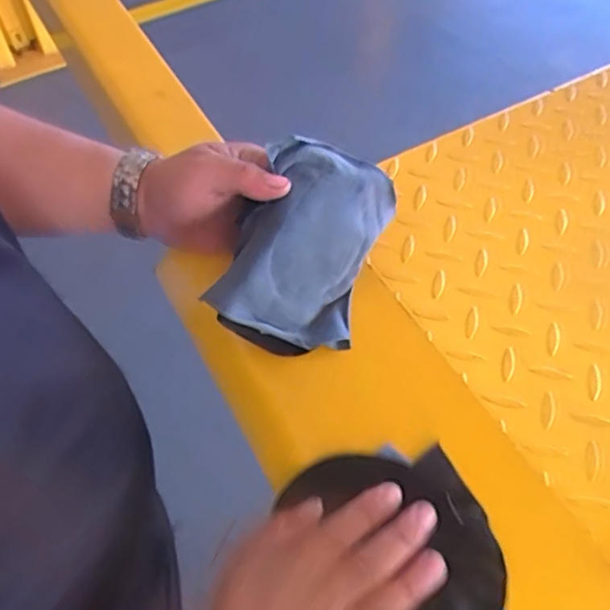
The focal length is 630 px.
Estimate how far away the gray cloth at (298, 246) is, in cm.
44.3
